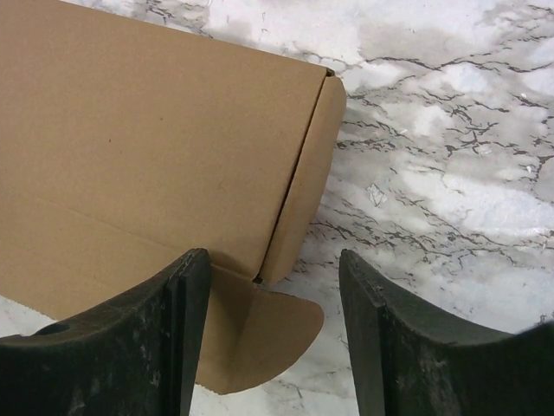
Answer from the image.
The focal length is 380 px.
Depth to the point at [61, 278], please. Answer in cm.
approximately 16.7 cm
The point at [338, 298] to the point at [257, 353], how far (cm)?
approximately 5.9 cm
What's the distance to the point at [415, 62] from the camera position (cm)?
approximately 18.8 cm
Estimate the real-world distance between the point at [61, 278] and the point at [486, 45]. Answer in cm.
approximately 22.6 cm
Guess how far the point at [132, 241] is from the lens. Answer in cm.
approximately 16.1 cm
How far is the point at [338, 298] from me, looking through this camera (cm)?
approximately 20.0 cm
